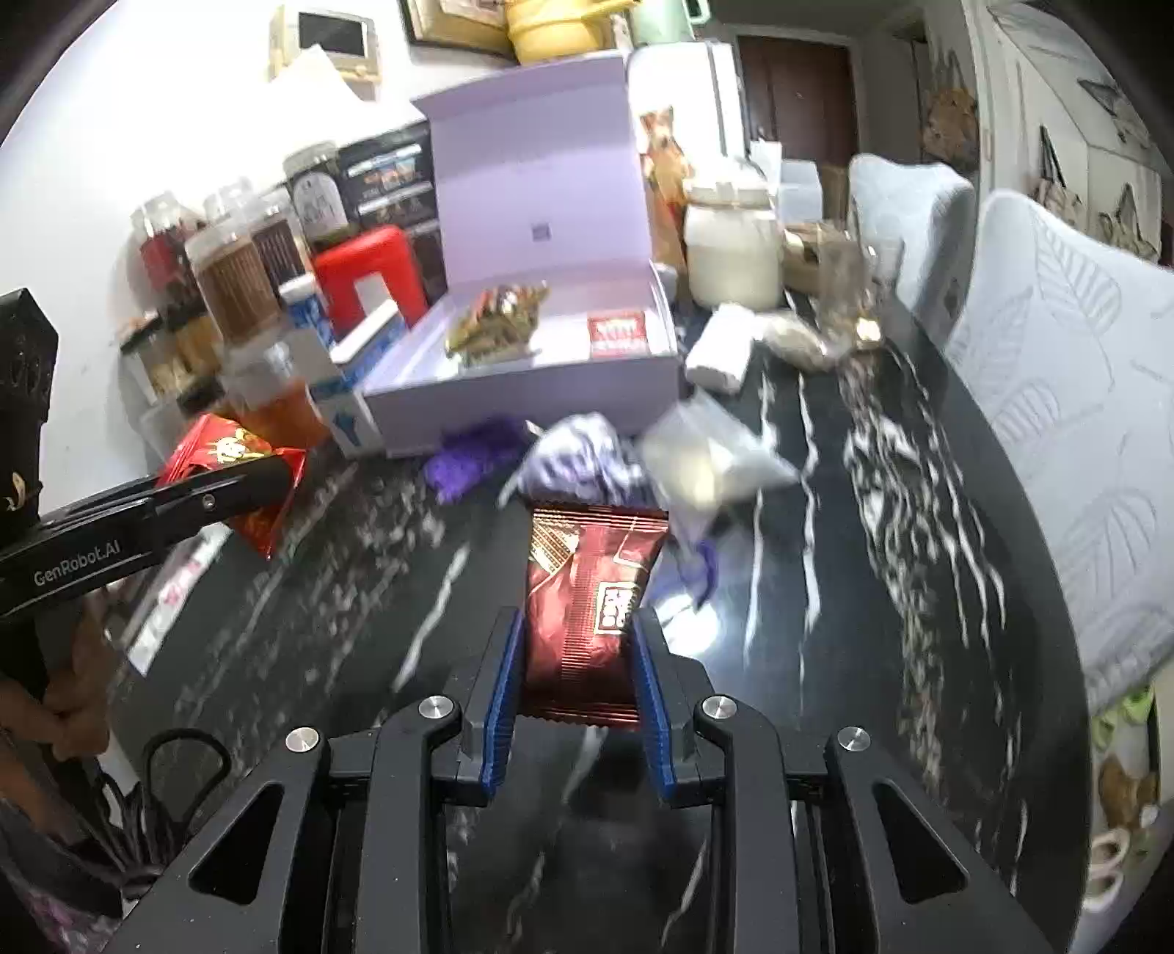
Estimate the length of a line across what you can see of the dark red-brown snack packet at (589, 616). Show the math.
True size ≈ 6.2 cm
Endpoints: (578, 723), (602, 509)
Apparent size = sqrt((602 - 578)^2 + (723 - 509)^2) = 215 px
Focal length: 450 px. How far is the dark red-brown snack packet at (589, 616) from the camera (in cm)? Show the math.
Depth = focal length * true size / apparent size = 450 * 6.2 / 215 = 13.0 cm
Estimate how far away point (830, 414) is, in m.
0.287
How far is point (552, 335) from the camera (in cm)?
43.0
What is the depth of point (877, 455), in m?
0.250
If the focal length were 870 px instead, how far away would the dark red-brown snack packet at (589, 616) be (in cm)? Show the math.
Depth = focal length * true size / apparent size = 870 * 6.2 / 215 = 25.1 cm
